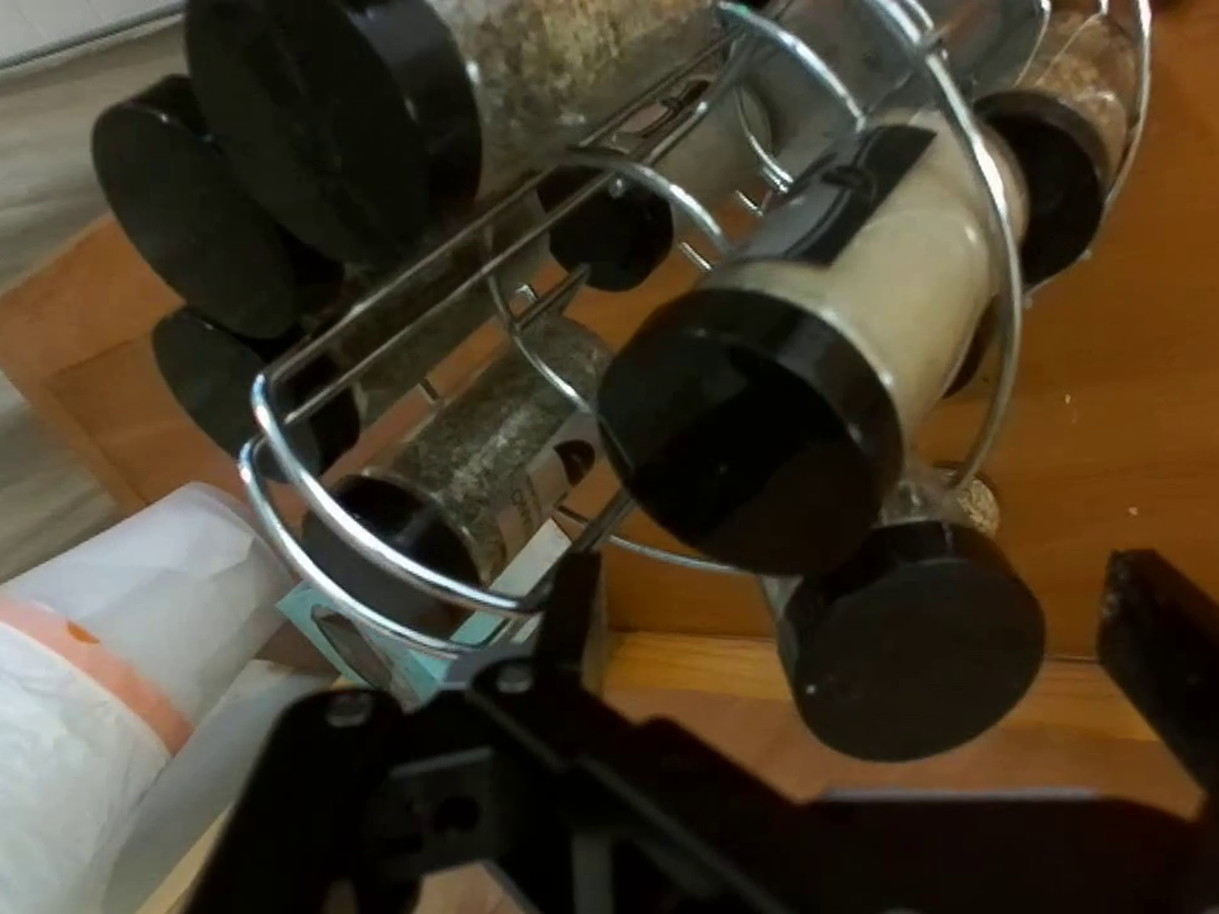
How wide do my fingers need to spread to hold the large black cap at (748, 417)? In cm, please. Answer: Approx. 4.2 centimetres.
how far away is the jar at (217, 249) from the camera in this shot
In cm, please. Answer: Approx. 15.4 centimetres.
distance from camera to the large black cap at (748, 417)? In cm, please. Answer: Approx. 12.5 centimetres.
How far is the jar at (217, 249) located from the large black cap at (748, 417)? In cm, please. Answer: Approx. 9.5 centimetres.
